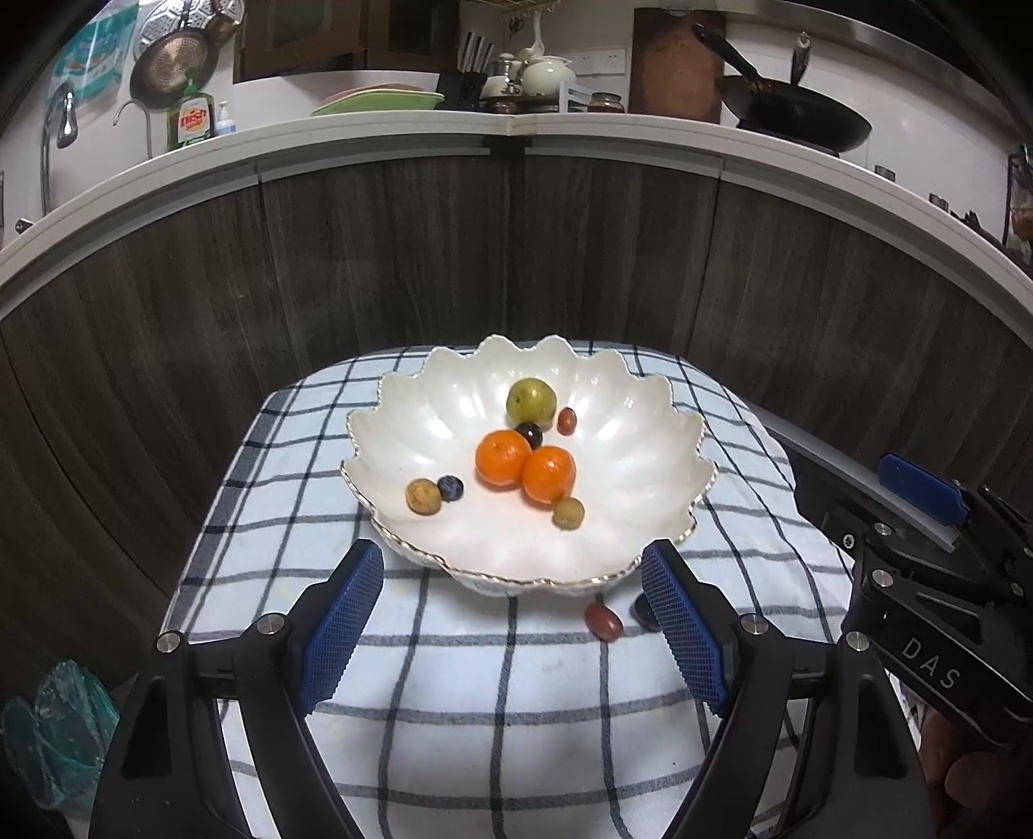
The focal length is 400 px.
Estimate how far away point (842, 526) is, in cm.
9.3
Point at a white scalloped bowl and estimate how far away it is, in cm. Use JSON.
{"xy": [644, 476], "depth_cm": 32.7}
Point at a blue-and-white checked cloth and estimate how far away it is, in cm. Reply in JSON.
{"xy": [475, 715], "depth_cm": 18.9}
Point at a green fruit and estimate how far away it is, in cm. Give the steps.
Position in the image: (532, 400)
Edge pixels: (507, 399), (556, 404)
Size in pixels = sqrt((556 - 507)^2 + (404 - 399)^2) = 49 px
True size ≈ 4.6 cm
Distance from the camera = focal length * true size / size in pixels = 400 * 4.6 / 49 = 37.6 cm
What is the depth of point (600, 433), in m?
0.379
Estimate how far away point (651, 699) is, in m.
0.193
